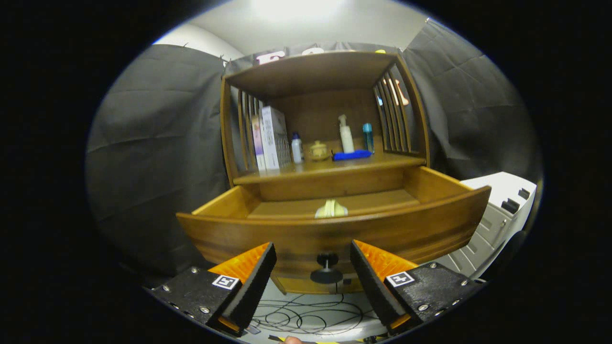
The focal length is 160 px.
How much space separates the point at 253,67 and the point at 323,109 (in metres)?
0.402

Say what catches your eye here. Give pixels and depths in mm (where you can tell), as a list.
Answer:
- small bottle (297,148): 574 mm
- wooden cabinet (324,76): 460 mm
- little round jar (318,150): 579 mm
- blue bottle (367,137): 571 mm
- pump bottle (345,134): 590 mm
- white box (501,210)

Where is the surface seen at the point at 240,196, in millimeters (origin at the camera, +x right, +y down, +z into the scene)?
(-190, 57, 397)

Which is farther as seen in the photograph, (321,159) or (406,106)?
(406,106)

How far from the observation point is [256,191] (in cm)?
48.8

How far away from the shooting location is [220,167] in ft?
3.011

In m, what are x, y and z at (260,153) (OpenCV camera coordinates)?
(-0.181, -0.104, 0.552)

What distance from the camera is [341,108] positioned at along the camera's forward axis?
642mm

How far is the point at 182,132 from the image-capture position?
0.690 metres

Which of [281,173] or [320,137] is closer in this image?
[281,173]

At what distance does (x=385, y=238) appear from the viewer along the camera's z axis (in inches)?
5.91

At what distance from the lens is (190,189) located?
2.390 ft

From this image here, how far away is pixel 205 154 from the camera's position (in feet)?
2.751

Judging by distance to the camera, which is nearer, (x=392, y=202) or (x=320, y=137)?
(x=392, y=202)

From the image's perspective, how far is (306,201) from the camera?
487 mm

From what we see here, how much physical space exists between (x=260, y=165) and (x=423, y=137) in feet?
1.787

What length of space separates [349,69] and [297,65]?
0.599ft

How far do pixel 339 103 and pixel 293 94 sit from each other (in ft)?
0.713
